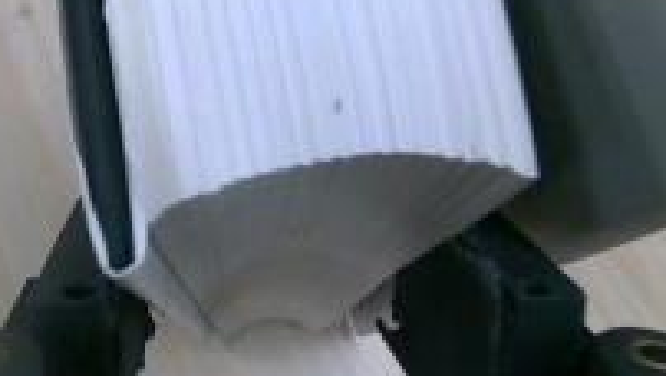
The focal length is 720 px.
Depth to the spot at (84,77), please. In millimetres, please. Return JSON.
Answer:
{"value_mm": 62}
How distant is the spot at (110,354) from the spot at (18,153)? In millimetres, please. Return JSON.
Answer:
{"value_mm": 206}
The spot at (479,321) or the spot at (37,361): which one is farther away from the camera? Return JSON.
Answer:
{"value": "spot at (479,321)"}
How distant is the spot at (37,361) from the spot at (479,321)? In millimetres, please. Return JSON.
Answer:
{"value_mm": 50}
